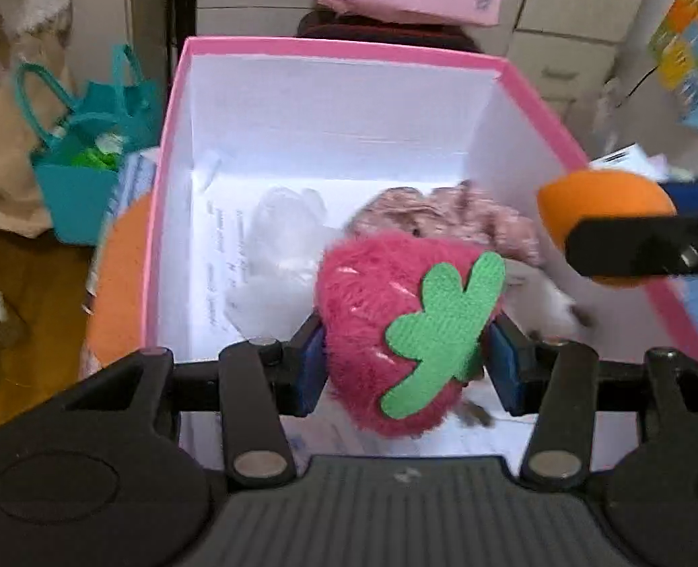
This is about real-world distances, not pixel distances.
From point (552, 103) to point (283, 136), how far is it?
111.4 cm

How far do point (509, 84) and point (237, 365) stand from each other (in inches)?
10.53

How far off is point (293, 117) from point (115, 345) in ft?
0.570

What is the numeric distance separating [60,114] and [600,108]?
1.257 meters

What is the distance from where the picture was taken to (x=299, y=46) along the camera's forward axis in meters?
0.265

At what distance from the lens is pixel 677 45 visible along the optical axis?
0.775 m

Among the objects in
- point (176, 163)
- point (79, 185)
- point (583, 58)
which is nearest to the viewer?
point (176, 163)

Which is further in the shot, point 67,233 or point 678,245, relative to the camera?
point 67,233

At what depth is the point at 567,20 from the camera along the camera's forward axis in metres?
0.983

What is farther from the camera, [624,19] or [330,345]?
[624,19]

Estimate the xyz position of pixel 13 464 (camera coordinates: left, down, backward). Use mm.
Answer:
(49, 29, -58)

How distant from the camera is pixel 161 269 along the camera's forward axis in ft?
0.593

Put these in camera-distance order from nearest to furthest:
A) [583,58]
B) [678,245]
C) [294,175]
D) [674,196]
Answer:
[678,245]
[674,196]
[294,175]
[583,58]

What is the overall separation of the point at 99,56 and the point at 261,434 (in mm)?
1193

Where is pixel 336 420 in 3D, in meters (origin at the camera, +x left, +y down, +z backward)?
(0.006, 0.063, -0.226)

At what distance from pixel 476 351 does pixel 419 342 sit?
0.018 meters

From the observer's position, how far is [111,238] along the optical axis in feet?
0.968

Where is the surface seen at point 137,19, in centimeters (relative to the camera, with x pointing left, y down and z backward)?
(49.8, -56.8, -95.3)

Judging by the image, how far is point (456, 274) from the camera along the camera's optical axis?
13.5 centimetres

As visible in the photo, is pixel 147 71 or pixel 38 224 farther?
pixel 147 71

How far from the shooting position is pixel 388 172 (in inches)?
13.82

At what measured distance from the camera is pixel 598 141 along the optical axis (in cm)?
112.8

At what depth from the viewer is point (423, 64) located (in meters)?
0.286
